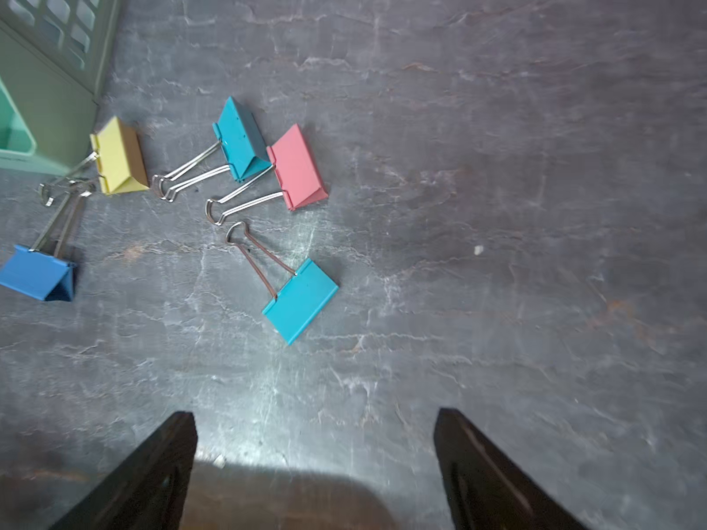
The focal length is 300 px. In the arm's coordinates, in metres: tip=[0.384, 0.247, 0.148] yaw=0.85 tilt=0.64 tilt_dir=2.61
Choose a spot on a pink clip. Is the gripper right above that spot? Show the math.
Pink clip: pixel (298, 168)
Where the gripper would land: (336, 364)
Error right in the image ≈ -0.027 m
Error up in the image ≈ 0.136 m
Image right, in the arm's axes = (cos(yaw), sin(yaw)) = (cos(0.85), sin(0.85)) = (0.660, 0.751)
Image up, in the arm's axes = (-sin(yaw), cos(yaw)) = (-0.751, 0.660)
Move = error right · image right + error up · image up = -0.027 · (0.660, 0.751) + 0.136 · (-0.751, 0.660) = (-0.120, 0.069) m
Target = tip + move = (0.384, 0.247) + (-0.120, 0.069) = (0.264, 0.316) m
Length of the move = √((-0.120)² + 0.069²) = 0.138 m
Lined up (within 0.02 m)? 0.138 ≥ 0.02, so no
